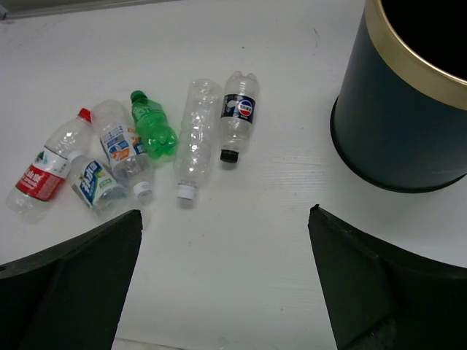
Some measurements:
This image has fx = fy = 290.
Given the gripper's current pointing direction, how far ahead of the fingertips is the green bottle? roughly 0.292 m
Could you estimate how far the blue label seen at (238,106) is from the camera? roughly 0.480 m
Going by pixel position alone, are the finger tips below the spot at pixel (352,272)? no
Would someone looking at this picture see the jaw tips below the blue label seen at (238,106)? yes
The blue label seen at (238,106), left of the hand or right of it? right
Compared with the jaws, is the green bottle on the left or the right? left
